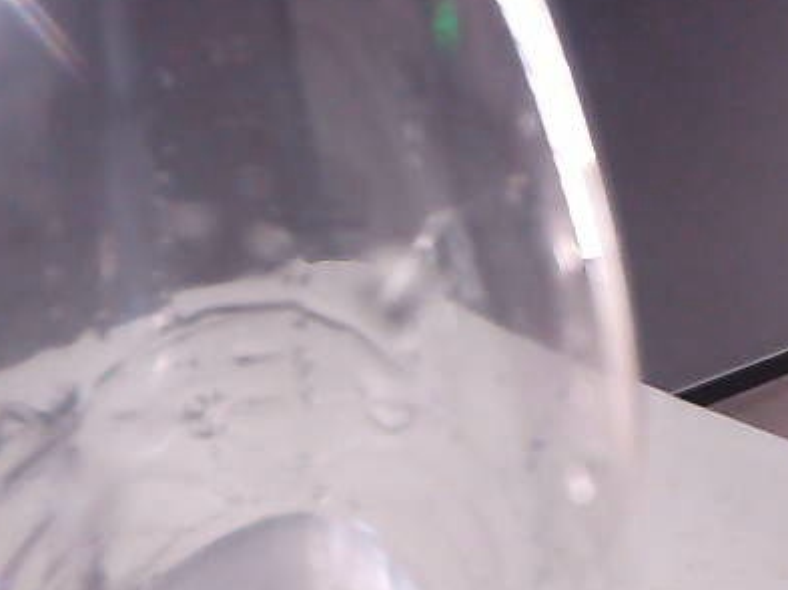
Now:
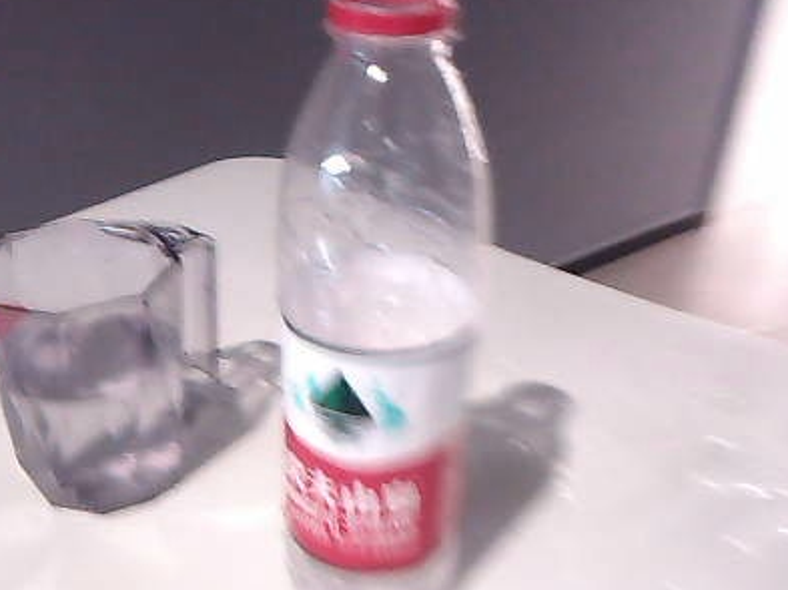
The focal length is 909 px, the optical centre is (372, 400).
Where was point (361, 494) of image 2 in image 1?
out of view
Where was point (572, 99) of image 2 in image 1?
[768, 173]
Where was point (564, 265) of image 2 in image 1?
[761, 362]
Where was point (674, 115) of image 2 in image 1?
out of view
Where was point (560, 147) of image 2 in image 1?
[754, 228]
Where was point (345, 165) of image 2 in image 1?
out of view
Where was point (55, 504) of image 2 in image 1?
out of view
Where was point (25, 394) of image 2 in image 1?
out of view
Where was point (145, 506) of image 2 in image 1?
out of view
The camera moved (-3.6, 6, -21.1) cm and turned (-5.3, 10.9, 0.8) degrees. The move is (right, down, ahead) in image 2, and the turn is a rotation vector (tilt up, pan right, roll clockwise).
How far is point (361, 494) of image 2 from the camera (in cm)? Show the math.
Same point in image 1: out of view, so can't triangulate
Depth by eye ~ 29.3 cm
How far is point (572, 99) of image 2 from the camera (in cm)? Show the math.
Same point in image 1: (768, 173)
Lens distortion: small
Corrected for the turn = (768, 173) rotated by (5.3, -10.9, -0.8) degrees = (580, 94)
Shift in x = 580 - 572 = 8 px, too small to triangulate
Depth by eye ~ 200.2 cm
